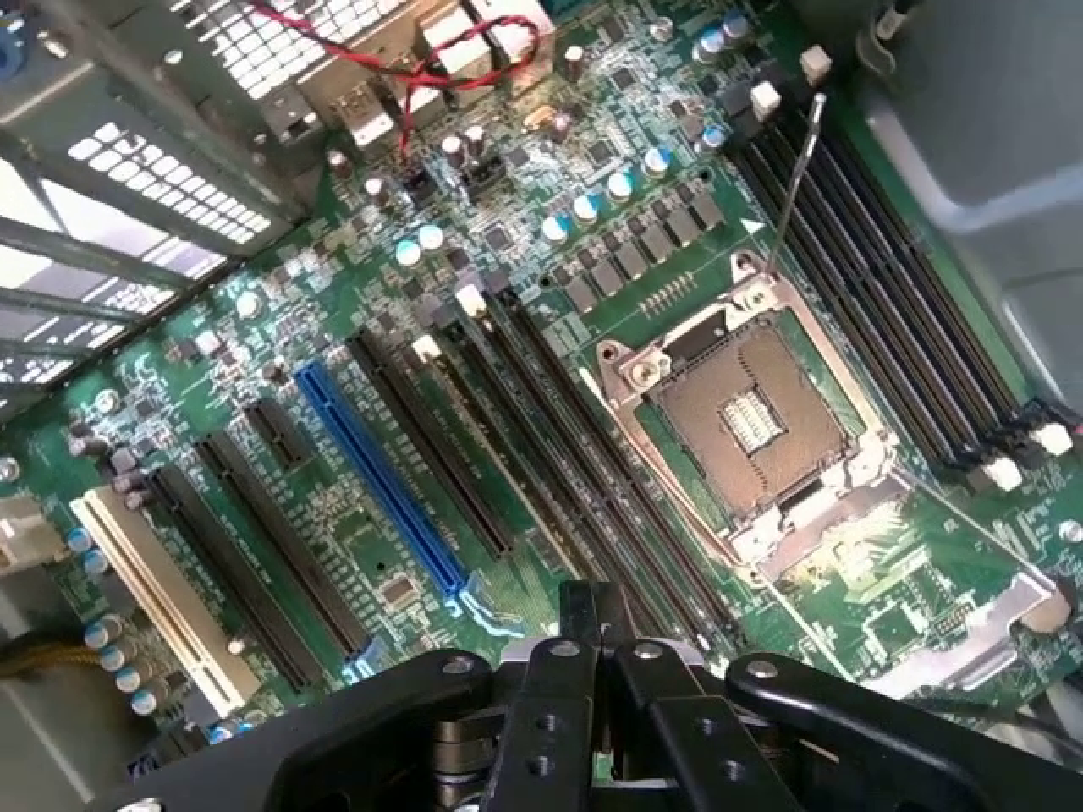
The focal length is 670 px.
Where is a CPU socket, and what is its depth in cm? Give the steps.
Position in the image: (743, 415)
Endpoints: (683, 322), (817, 519)
Size in the image = √((817 − 683)² + (519 − 322)²) = 238 px
True size ≈ 8.3 cm
Distance from the camera = focal length × true size ÷ size in the image = 670 × 8.3 ÷ 238 = 23.4 cm
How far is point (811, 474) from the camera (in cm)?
23.1
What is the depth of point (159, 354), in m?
0.23
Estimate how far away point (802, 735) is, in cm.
9.7
